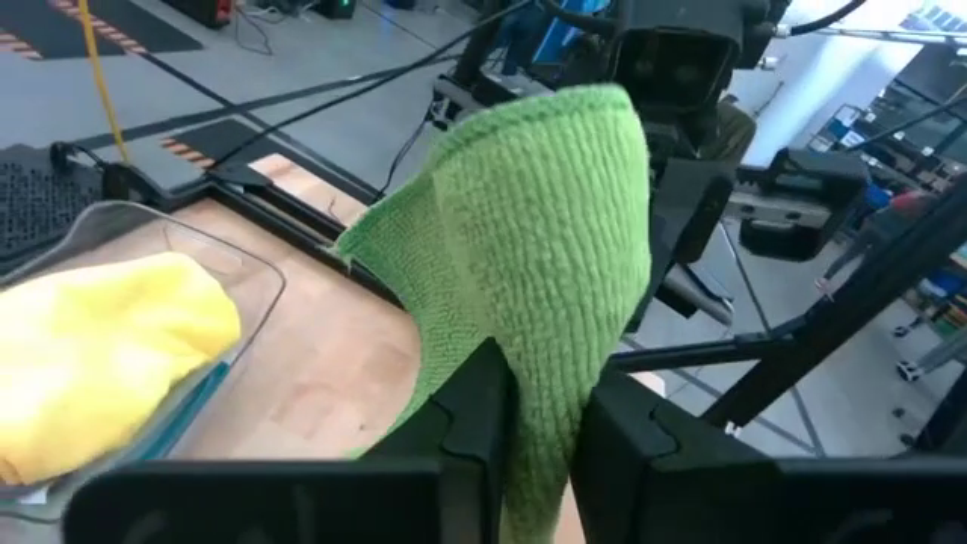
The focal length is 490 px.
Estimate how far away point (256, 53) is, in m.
3.269
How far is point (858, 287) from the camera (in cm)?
52.9
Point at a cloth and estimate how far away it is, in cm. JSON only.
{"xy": [529, 212], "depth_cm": 8.7}
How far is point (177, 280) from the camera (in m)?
0.386
